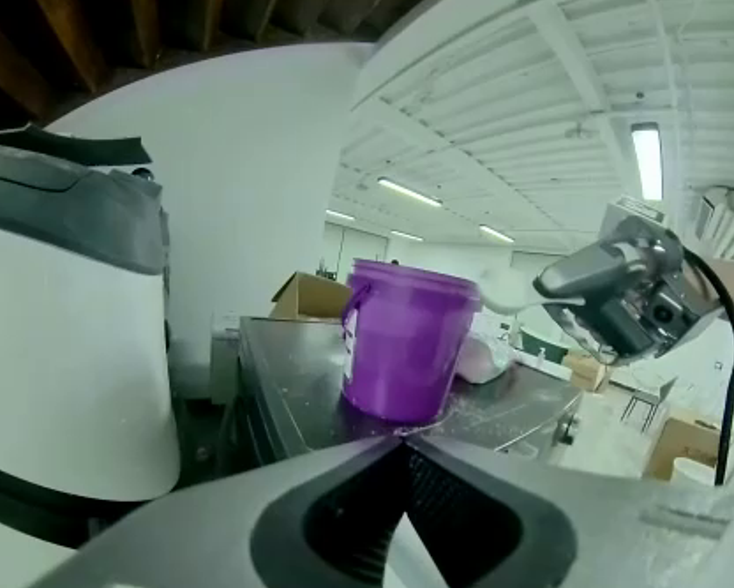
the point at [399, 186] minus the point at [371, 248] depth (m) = -1.40
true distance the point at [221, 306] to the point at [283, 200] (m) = 0.71
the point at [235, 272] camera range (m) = 1.47
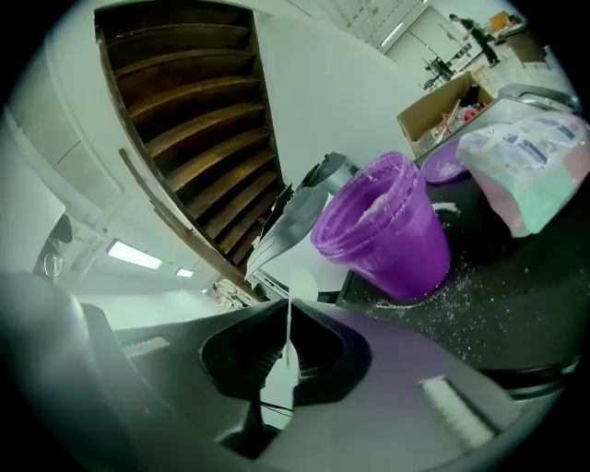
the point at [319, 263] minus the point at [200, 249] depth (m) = -0.86
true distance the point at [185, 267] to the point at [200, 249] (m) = 2.85
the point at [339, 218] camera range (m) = 0.25
